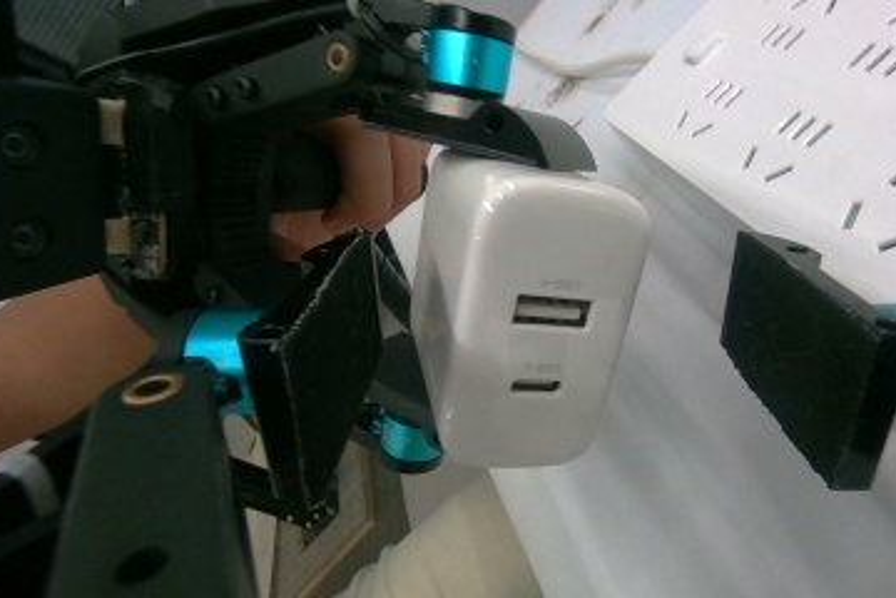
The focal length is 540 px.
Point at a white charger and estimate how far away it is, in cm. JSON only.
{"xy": [533, 242], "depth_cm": 7.7}
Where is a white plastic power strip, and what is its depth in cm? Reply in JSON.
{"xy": [837, 110], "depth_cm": 14.7}
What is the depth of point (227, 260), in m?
0.134
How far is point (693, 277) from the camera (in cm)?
19.3
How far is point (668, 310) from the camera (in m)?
0.194
